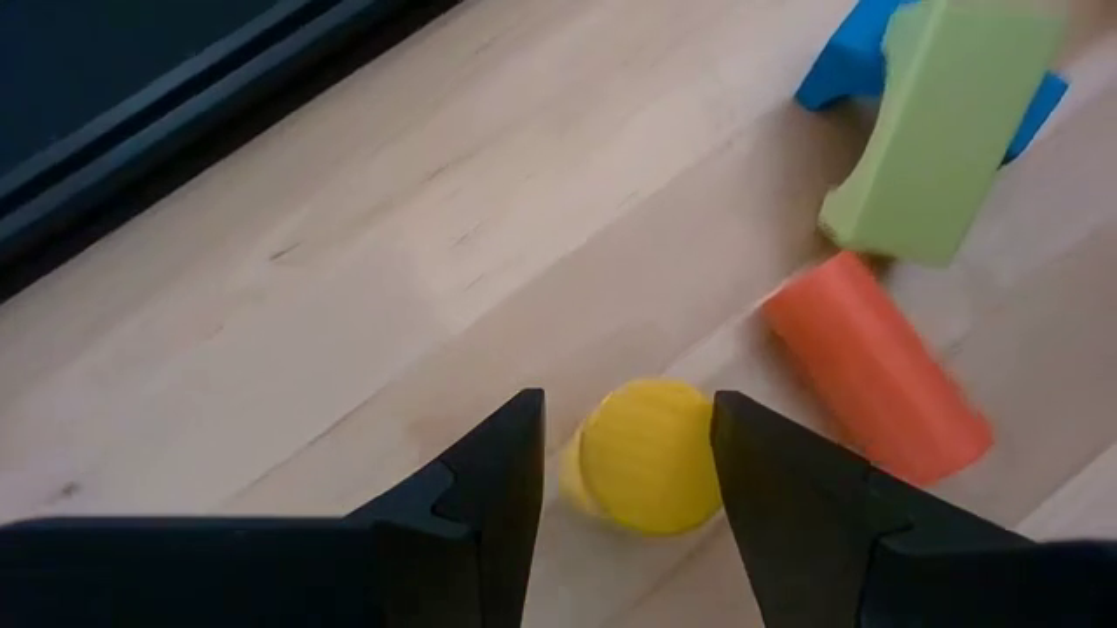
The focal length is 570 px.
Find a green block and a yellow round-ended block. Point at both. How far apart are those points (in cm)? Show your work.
Green block: at (971, 49), depth ≈ 12.7 cm
Yellow round-ended block: at (637, 464), depth ≈ 10.9 cm
Difference in the image plane ≈ 11.9 cm
Depth difference = 12.7 - 10.9 = 1.8 cm
Distance = sqrt(difference in the image plane^2 + depth difference^2) = sqrt(11.9^2 + 1.8^2) = 12.0 cm
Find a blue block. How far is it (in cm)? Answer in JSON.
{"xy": [847, 70], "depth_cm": 16.5}
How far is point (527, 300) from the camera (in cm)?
17.5
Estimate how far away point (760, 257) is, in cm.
17.5
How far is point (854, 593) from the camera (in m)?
0.062
